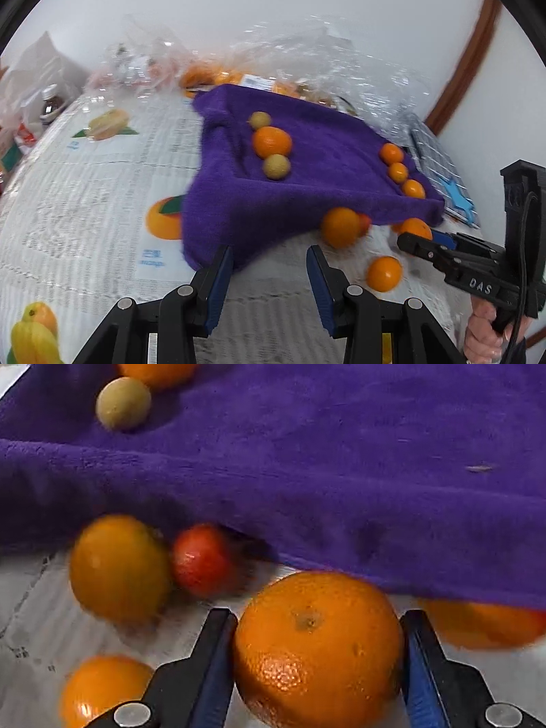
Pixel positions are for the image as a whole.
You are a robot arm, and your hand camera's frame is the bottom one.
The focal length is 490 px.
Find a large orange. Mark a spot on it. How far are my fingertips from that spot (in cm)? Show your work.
Where the fingertips would meet: at (321, 632), depth ≈ 12.9 cm
Large orange: at (318, 657), depth ≈ 9.7 cm
Ahead = object depth − fingertip depth = 9.7 − 12.9 = -3.2 cm
Right of the fingertips ≈ -0.1 cm
Down from the fingertips ≈ -0.4 cm
Straight-line distance = √(ahead² + right² + down²) = √((-3.2)² + (-0.1)² + (-0.4)²) = 3.2 cm
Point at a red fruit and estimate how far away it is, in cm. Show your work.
Pixel: (202, 560)
Edges: (180, 533), (230, 593)
Apparent size = √((230 − 180)² + (593 − 533)²) = 78 px
Physical size ≈ 2.4 cm
Depth = focal length × physical size / apparent size = 490 × 2.4 / 78 = 15.1 cm
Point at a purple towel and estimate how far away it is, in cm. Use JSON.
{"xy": [388, 388], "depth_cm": 19.9}
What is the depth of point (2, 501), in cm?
16.9
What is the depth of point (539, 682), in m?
0.120
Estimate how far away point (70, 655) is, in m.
0.146
